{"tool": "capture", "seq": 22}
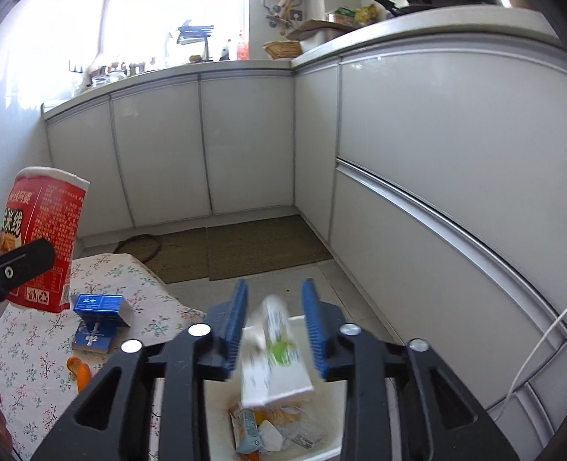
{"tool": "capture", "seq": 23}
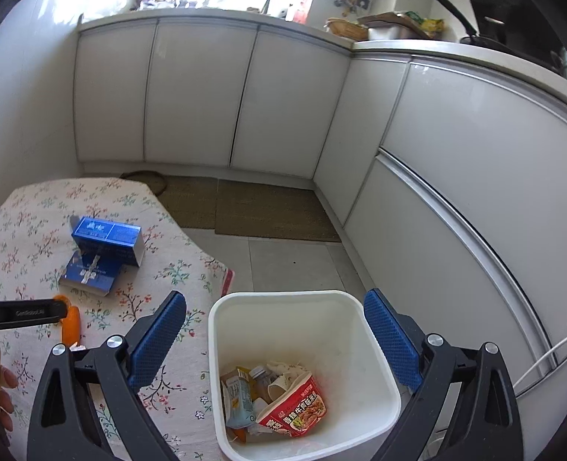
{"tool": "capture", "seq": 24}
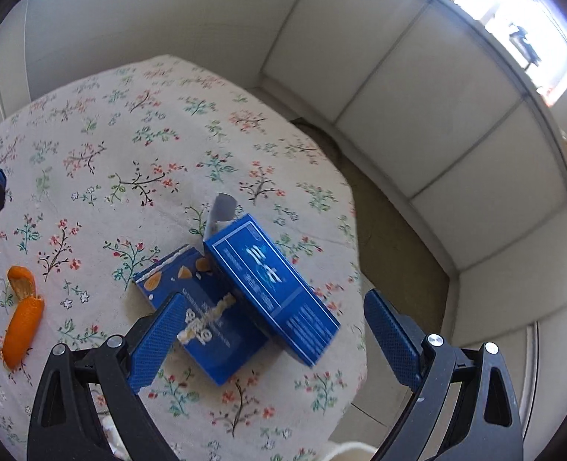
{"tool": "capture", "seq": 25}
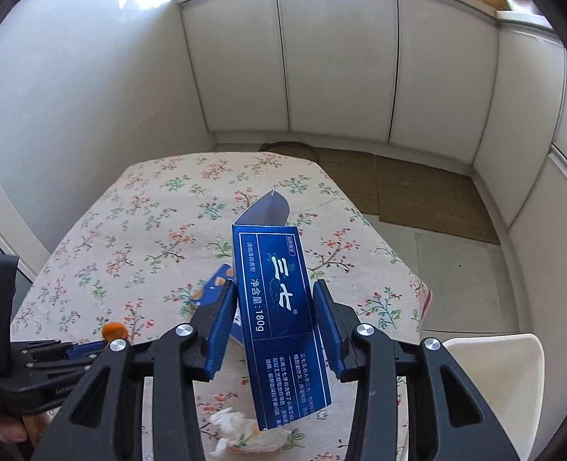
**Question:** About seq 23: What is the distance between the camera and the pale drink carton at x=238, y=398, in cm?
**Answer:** 32.6 cm

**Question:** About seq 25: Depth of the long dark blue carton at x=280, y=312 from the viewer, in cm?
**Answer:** 11.1 cm

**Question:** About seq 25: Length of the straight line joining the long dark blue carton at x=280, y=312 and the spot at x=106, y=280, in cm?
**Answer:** 27.8 cm

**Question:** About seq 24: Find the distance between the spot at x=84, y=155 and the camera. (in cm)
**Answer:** 17.0 cm

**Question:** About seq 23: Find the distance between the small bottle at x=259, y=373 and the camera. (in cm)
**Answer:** 39.7 cm

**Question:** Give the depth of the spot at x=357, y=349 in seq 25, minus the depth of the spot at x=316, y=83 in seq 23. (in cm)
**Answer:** -72.8 cm

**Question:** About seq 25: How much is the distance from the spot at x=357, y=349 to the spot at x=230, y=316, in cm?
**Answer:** 5.9 cm

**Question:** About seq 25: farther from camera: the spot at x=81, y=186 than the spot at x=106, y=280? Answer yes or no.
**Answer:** yes

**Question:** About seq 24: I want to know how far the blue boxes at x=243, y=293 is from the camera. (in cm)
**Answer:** 14.1 cm

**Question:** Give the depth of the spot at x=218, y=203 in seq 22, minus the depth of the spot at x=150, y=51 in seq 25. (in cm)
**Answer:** 51.5 cm

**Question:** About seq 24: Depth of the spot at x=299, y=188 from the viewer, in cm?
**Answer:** 27.2 cm

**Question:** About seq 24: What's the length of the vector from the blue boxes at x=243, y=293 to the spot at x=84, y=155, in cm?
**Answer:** 22.8 cm

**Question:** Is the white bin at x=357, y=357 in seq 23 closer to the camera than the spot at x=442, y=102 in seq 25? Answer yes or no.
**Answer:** yes

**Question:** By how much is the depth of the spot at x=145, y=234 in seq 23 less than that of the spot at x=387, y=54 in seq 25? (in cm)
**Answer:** 20.9 cm

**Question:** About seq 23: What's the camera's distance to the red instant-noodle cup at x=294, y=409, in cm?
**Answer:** 29.9 cm

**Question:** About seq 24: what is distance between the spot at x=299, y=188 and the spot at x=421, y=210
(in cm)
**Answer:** 69.1 cm

